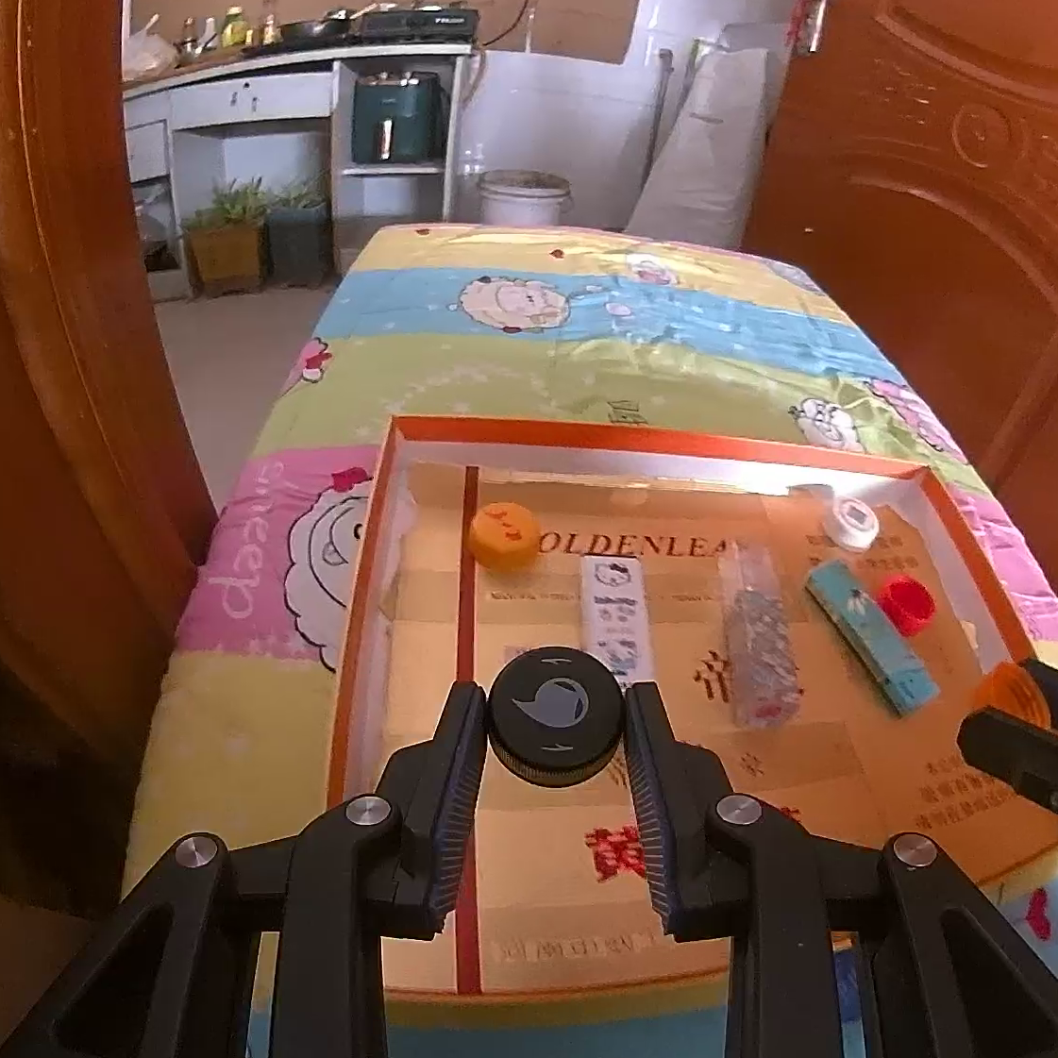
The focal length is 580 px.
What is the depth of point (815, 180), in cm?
74.2
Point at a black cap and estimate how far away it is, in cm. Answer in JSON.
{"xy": [556, 704], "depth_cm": 11.9}
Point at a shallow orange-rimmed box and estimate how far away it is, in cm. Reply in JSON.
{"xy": [556, 926], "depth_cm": 14.1}
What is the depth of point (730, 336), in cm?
43.3
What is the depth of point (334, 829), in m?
0.074
